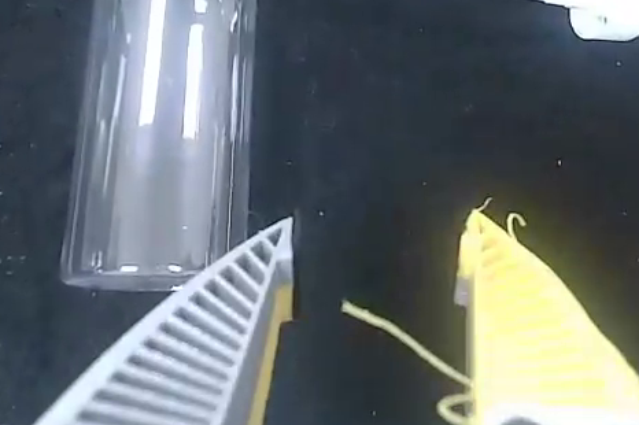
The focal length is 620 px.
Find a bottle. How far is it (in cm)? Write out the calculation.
Location: (158, 206)
Edges: (87, 73), (250, 94)
Apparent span = √((250 − 87)² + (94 − 73)²) = 164 px
Real span ≈ 4.6 cm
Distance from the camera = focal length × real span ÷ apparent span = 620 × 4.6 ÷ 164 = 17.4 cm
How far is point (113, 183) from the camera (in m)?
0.164
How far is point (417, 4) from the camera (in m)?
0.215
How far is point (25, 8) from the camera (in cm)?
18.6
